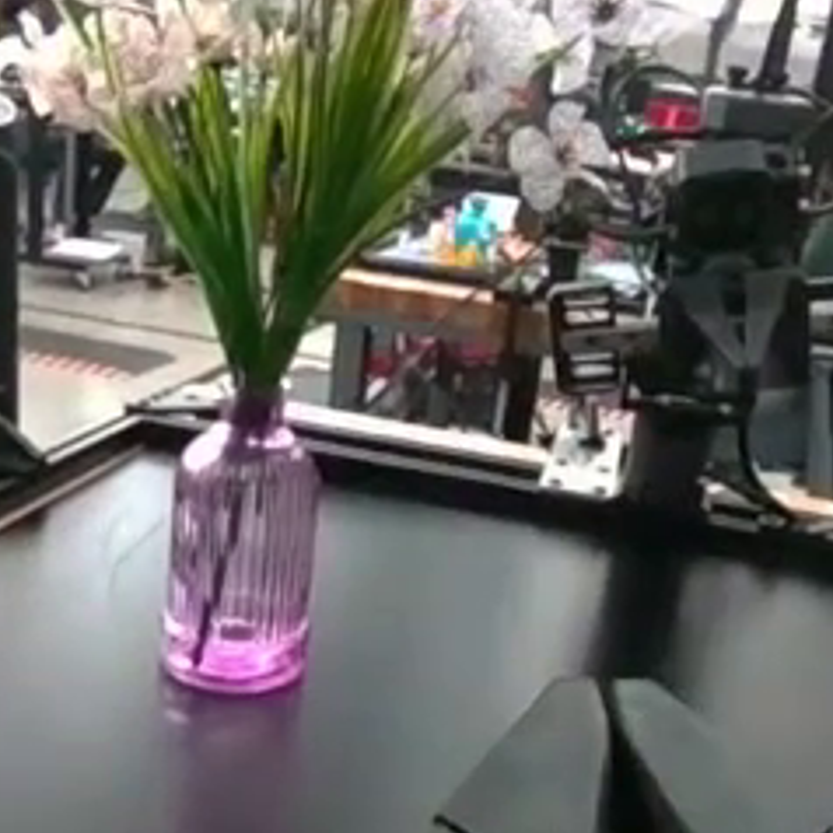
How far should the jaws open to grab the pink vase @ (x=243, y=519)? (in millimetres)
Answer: 58 millimetres
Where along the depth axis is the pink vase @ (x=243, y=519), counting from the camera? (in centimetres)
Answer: 46.4 centimetres
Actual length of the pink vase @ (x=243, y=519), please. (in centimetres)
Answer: 12.4 centimetres
